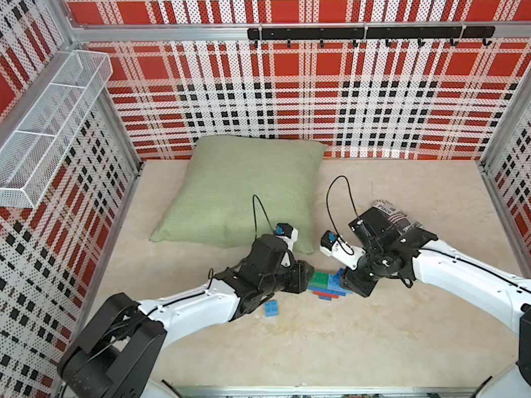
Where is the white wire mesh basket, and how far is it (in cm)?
(20, 176), 69.6 cm
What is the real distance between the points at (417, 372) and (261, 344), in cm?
35.7
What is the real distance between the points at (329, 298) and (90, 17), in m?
0.898
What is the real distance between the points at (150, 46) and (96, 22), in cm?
12.8
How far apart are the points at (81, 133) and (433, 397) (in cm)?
108.3
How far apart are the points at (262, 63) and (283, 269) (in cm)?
56.8
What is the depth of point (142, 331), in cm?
45.1
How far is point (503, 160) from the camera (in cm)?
120.4
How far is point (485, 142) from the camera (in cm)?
121.9
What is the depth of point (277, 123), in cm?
118.6
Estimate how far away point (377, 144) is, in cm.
127.0
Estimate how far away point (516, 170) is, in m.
1.125
